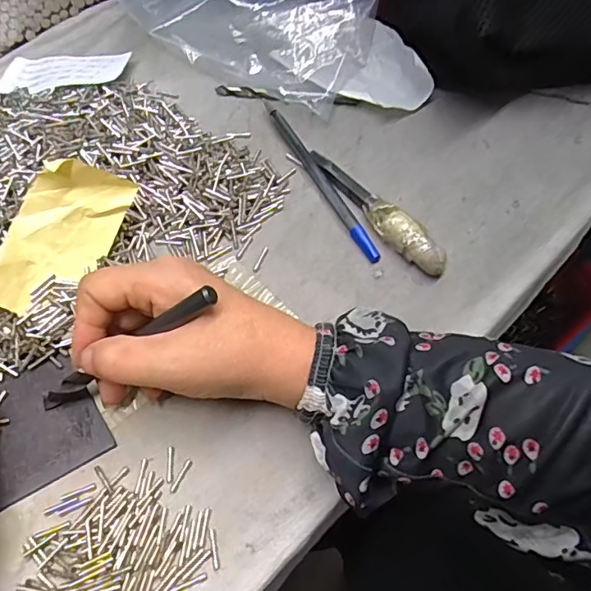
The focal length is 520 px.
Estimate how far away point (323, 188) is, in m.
0.33
